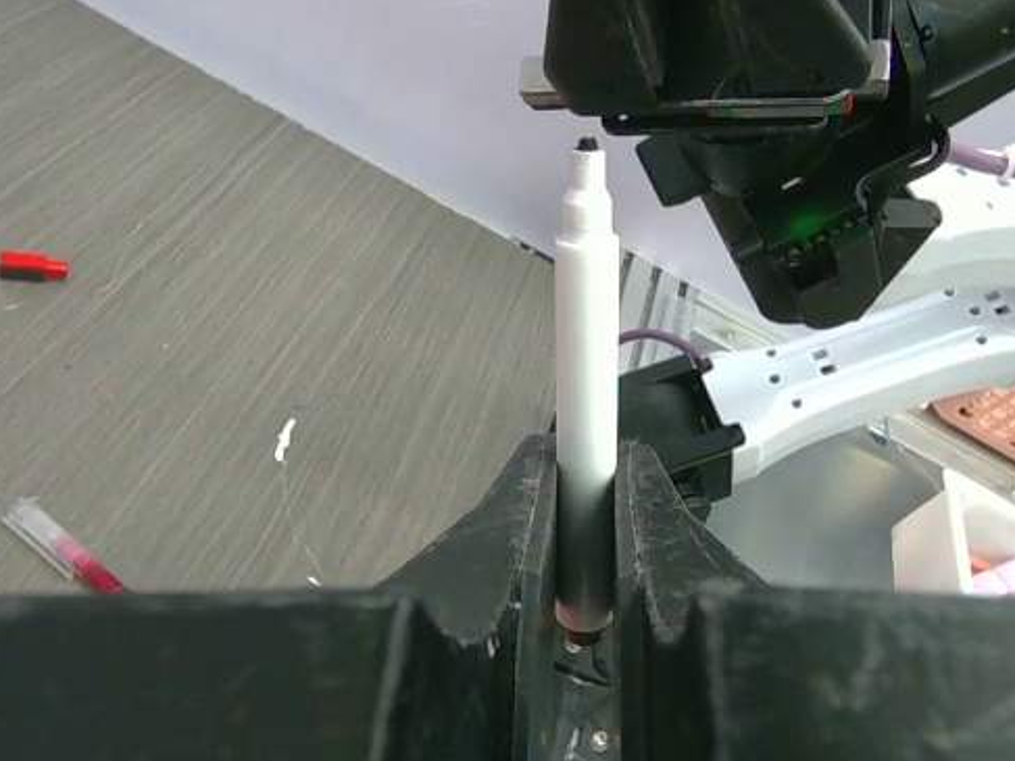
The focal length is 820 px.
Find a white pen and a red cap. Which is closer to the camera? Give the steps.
White pen: at (586, 340), depth ≈ 11.7 cm
Red cap: at (34, 267), depth ≈ 46.8 cm
Depths: 11.7 < 46.8
Closer to the camera: white pen
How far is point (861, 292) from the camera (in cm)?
30.4
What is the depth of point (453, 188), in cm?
74.4
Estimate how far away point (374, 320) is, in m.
0.580
